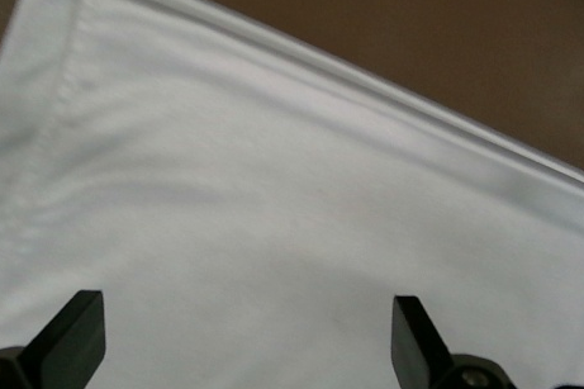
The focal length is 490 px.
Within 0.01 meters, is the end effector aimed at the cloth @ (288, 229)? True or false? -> False
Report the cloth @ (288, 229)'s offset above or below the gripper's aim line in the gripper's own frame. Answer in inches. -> 0.9 inches down
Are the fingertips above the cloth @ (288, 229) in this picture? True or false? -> False
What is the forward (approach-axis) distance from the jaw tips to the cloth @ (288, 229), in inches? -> Approximately 7.2 inches
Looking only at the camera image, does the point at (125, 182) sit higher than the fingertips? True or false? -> True
